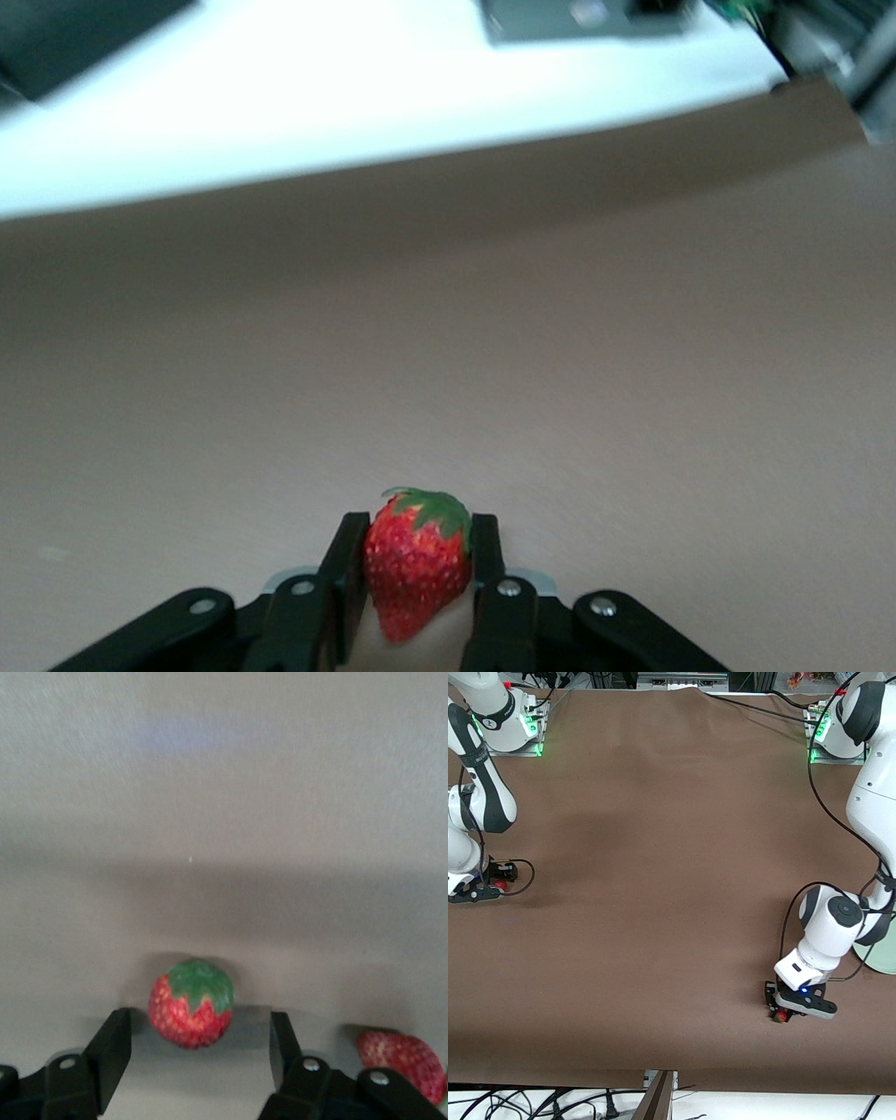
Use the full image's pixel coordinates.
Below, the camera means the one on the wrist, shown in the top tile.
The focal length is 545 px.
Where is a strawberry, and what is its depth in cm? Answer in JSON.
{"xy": [416, 565], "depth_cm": 14.0}
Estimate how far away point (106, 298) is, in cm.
20.6
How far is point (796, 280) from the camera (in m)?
0.224
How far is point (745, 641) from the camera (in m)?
0.162
